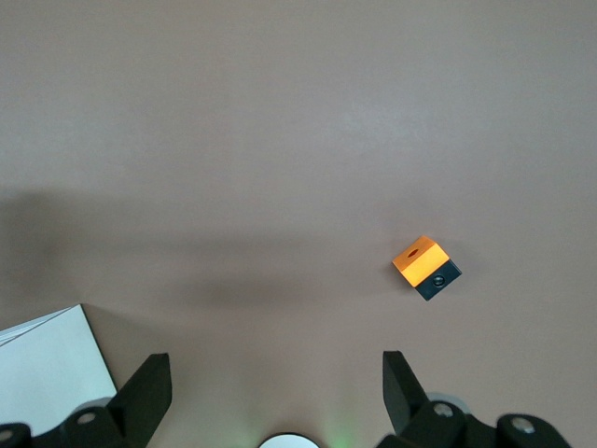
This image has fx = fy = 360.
| point x=173, y=76 distance from lens | 61.4 cm |
| the brown bench located at x=279, y=140 or point x=400, y=403 in front | point x=400, y=403 |
| point x=266, y=242 z-depth | 64.8 cm |
| front-most of point x=179, y=341, point x=110, y=412 | point x=110, y=412 |
| Euclidean distance the brown bench located at x=279, y=140 to point x=179, y=341 | 42.0 cm |
| point x=417, y=229 distance to camera | 62.9 cm |
| Euclidean point x=173, y=76–point x=400, y=403 | 63.5 cm |
